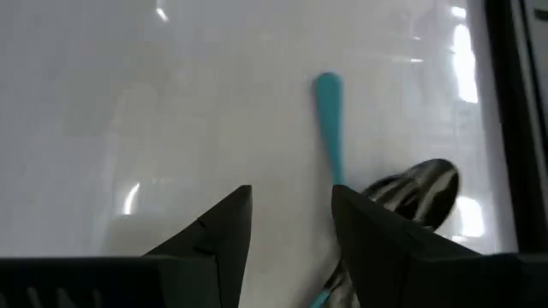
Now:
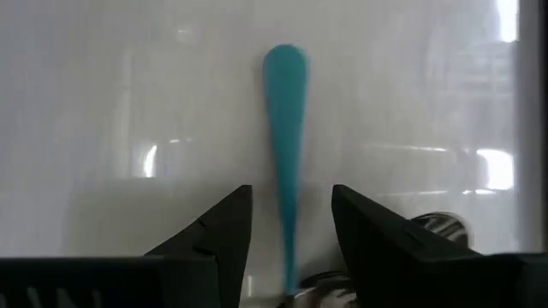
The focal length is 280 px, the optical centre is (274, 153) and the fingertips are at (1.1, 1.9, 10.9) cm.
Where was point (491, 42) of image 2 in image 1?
[453, 99]
